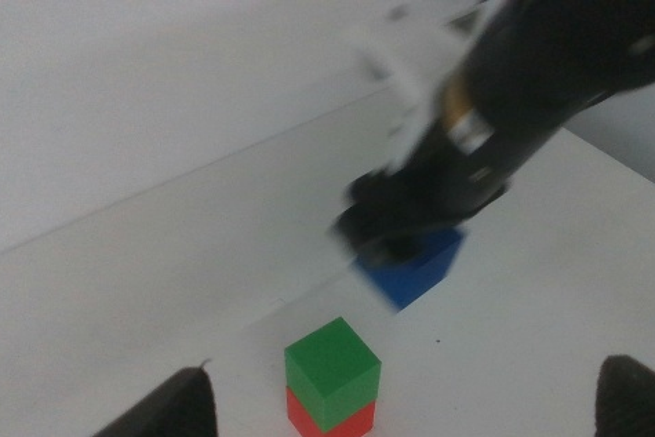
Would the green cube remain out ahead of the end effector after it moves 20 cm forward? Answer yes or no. yes
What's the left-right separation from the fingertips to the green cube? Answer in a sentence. It's 3.9 cm left.
